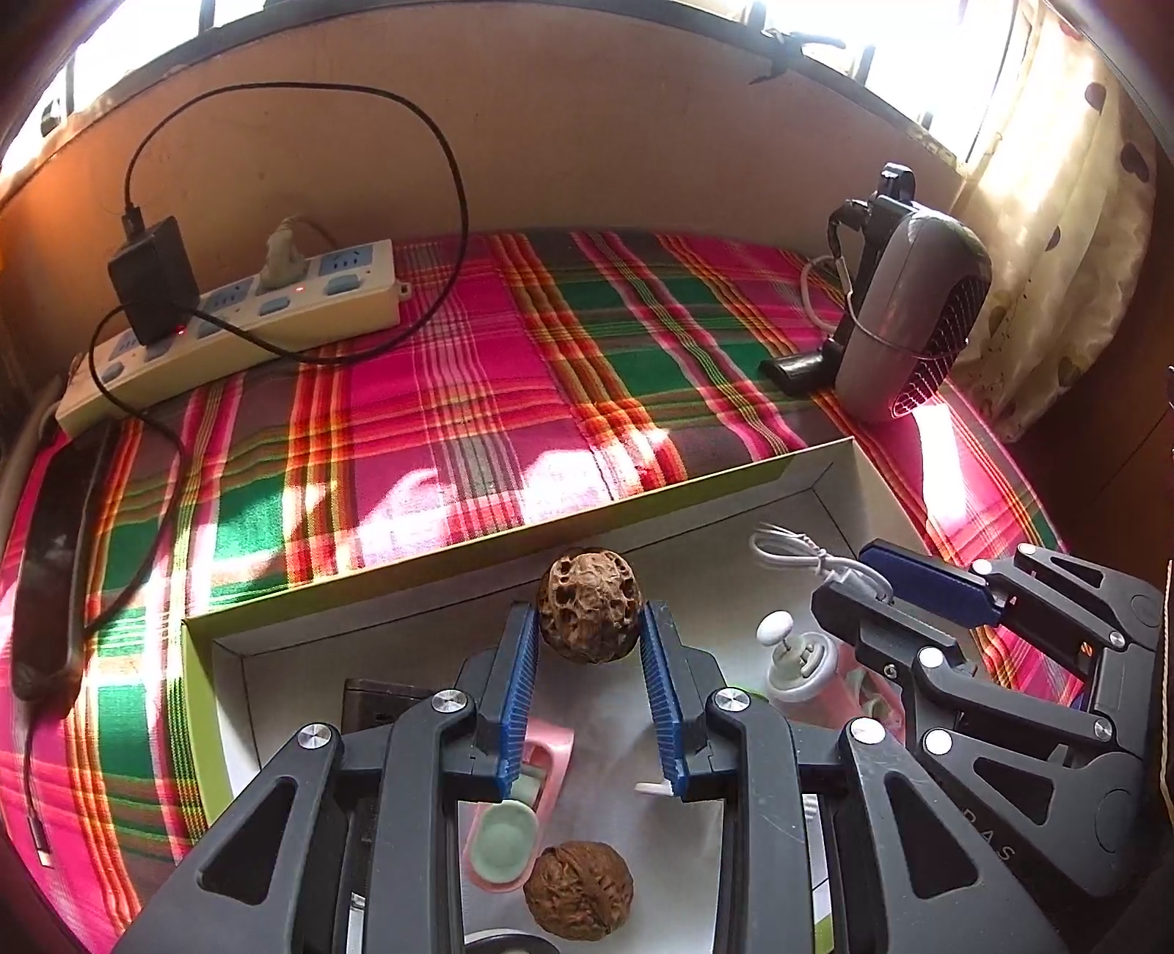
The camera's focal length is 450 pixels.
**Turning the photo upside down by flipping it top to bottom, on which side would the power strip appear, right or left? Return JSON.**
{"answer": "left"}

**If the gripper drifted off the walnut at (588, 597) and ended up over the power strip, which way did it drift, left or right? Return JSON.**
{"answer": "left"}

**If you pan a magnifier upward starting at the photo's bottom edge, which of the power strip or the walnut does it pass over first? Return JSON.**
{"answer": "the walnut"}

